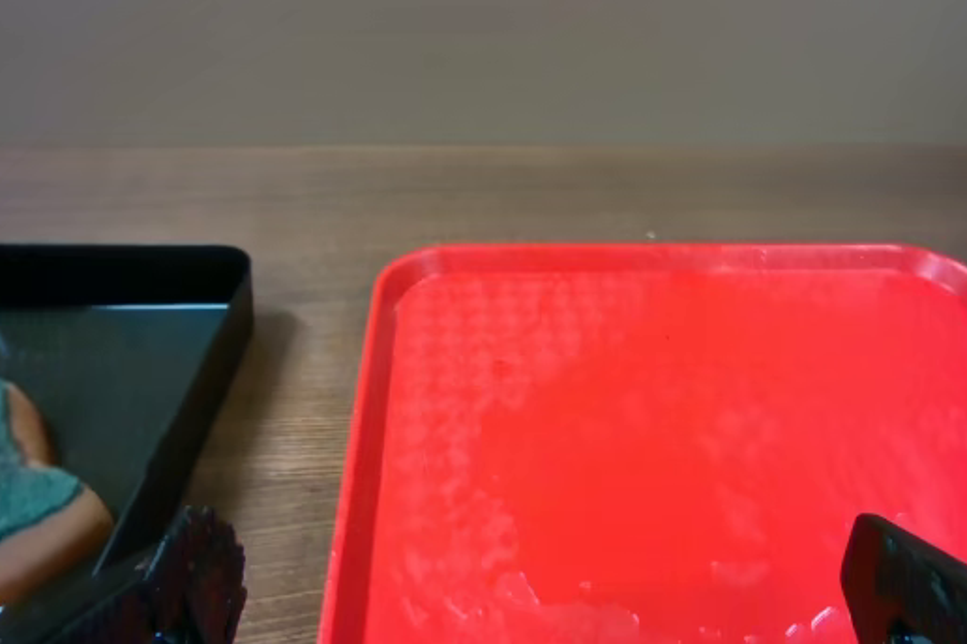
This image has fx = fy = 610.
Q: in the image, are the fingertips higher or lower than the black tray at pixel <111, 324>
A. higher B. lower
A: B
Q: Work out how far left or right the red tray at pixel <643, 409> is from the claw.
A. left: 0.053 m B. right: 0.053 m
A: B
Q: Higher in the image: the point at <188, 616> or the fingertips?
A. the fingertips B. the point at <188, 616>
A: A
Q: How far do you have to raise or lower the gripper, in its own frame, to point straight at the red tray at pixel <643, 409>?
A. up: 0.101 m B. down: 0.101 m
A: B
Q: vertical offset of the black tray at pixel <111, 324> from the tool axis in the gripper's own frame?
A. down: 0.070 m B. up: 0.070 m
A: A
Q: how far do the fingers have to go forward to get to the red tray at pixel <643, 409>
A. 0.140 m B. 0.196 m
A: B
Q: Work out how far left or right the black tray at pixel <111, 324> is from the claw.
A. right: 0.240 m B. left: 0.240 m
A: B
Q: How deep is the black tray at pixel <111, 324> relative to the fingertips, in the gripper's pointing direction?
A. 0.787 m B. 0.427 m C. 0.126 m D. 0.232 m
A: D
